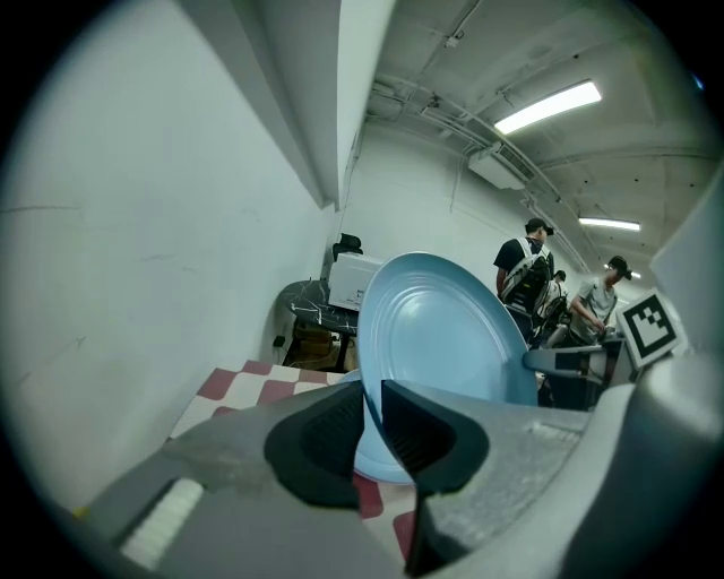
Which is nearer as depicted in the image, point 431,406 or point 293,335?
point 431,406

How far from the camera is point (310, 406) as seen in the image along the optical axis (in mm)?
69

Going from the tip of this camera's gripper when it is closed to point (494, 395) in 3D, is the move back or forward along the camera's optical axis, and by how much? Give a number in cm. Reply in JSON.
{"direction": "forward", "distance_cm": 3.1}

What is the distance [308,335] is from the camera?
1.46 metres

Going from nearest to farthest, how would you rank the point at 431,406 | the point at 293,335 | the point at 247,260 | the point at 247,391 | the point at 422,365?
the point at 431,406
the point at 422,365
the point at 247,391
the point at 247,260
the point at 293,335

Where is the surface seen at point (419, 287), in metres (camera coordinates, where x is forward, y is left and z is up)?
(0.164, -0.052, 0.006)

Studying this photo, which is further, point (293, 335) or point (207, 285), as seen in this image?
point (293, 335)

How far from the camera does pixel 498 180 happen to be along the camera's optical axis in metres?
2.08

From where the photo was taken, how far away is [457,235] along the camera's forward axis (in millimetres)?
2633

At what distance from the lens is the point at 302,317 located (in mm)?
641

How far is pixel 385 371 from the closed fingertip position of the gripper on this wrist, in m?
0.02

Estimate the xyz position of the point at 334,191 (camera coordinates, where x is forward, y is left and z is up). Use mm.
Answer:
(1369, 284, 912)

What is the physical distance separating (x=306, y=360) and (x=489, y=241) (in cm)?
350.3

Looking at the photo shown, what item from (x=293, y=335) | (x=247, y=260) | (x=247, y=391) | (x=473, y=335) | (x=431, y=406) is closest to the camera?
(x=431, y=406)

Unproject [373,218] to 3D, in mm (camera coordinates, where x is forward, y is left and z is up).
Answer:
(2400, -113, 1117)

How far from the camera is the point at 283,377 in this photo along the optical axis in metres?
0.33

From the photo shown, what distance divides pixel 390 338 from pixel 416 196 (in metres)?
2.83

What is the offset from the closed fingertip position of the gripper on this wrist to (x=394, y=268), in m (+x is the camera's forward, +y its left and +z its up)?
(0.046, -0.018, 0.077)

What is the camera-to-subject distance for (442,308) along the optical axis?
16.9 cm

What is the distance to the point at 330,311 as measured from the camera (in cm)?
75.3

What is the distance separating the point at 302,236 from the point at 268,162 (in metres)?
0.72

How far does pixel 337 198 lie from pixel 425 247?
1.66 m

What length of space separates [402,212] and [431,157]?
1073mm

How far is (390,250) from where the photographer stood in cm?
257.9

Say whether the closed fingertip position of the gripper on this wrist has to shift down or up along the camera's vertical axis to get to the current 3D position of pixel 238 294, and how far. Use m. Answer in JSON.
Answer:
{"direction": "up", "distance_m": 0.051}

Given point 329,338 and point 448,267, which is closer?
point 448,267

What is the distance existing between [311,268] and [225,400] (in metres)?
1.55
